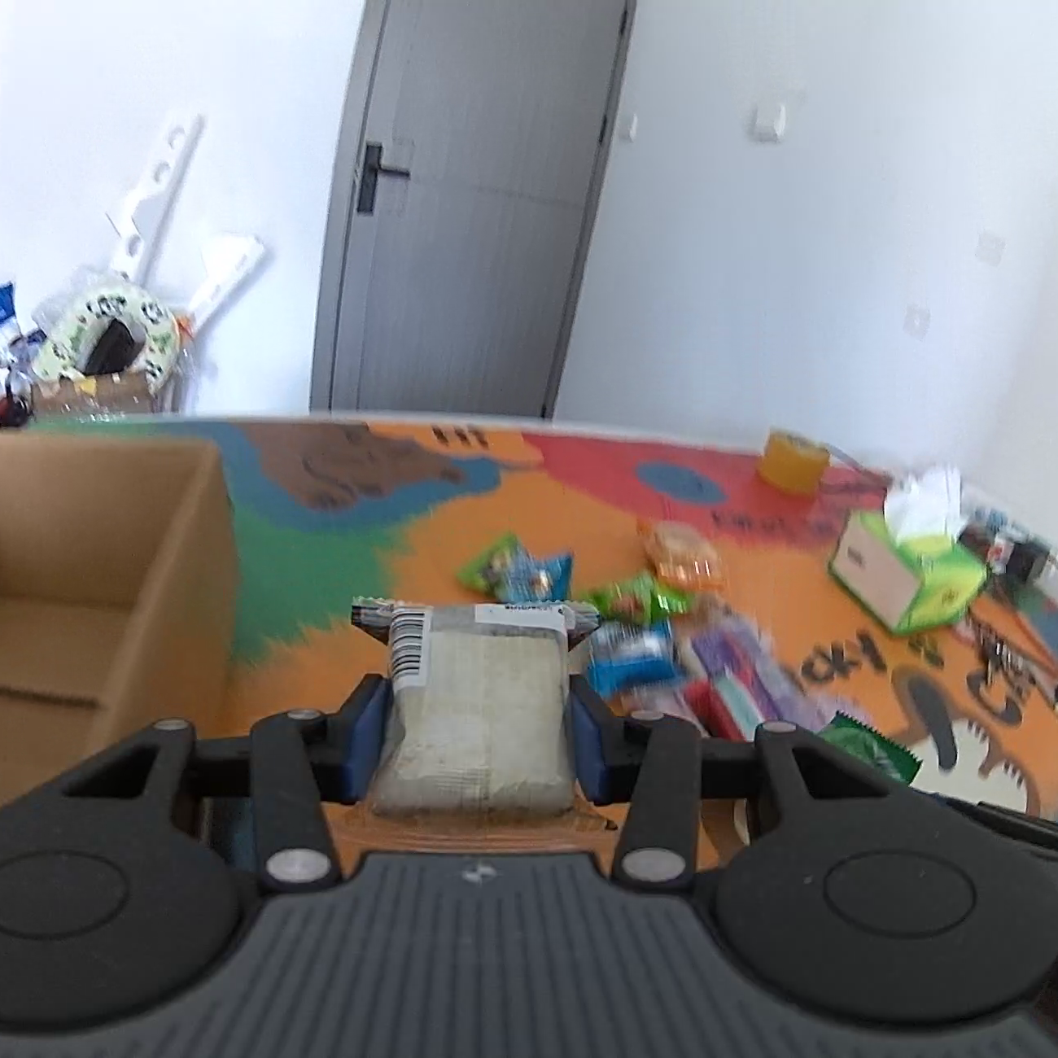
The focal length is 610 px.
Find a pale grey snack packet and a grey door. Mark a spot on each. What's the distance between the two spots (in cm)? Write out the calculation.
Pale grey snack packet: at (476, 717), depth ≈ 12.0 cm
Grey door: at (468, 204), depth ≈ 170.8 cm
Difference across the image ≈ 110.8 cm
Depth difference = 170.8 - 12.0 = 158.8 cm
Straight-line distance = sqrt(difference across the image^2 + depth difference^2) = sqrt(110.8^2 + 158.8^2) = 193.6 cm
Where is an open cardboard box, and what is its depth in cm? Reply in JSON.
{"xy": [37, 603], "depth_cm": 25.9}
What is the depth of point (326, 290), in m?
1.73
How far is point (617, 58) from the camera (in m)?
1.50
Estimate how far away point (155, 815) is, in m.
0.06
